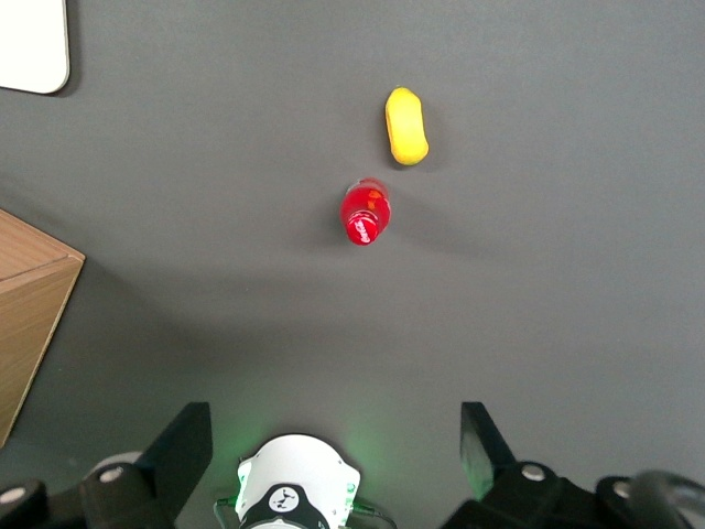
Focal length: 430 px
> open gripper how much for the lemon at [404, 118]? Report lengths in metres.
About 0.037 metres.
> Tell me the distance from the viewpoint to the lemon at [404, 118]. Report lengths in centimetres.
Roughly 46.0 centimetres from the viewpoint.
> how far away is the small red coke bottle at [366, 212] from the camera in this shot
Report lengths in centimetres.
Roughly 36.5 centimetres from the viewpoint.
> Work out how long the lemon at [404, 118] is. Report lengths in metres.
It's about 0.086 metres long.
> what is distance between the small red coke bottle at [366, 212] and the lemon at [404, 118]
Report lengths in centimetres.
15.4 centimetres or so.
